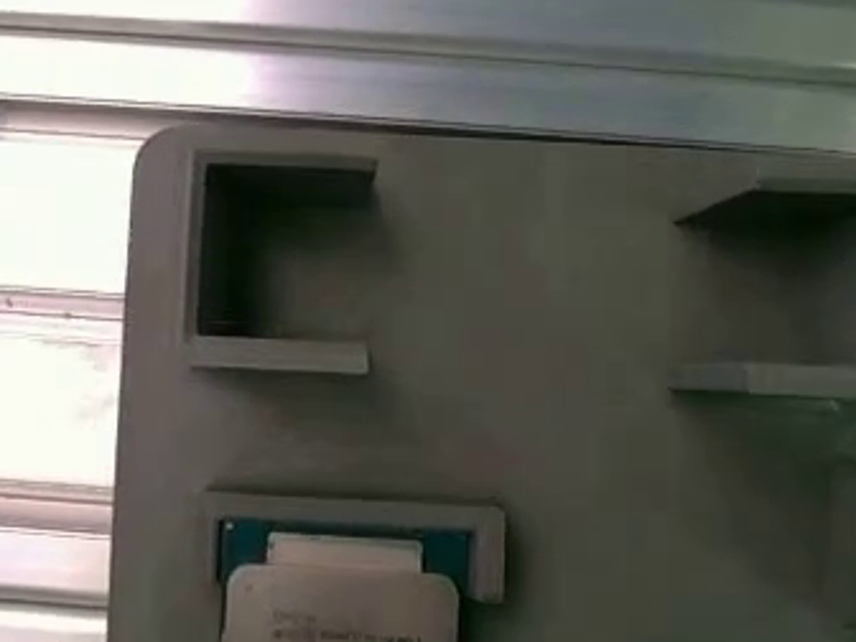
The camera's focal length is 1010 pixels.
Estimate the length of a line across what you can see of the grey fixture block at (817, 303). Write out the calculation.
Physical span ≈ 3.6 cm
Opposite edges: (813, 395), (824, 176)
Span in the image = √((824 − 813)² + (395 − 176)²) = 219 px
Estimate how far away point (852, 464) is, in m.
0.196
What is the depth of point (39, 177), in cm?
21.0
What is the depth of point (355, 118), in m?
0.208
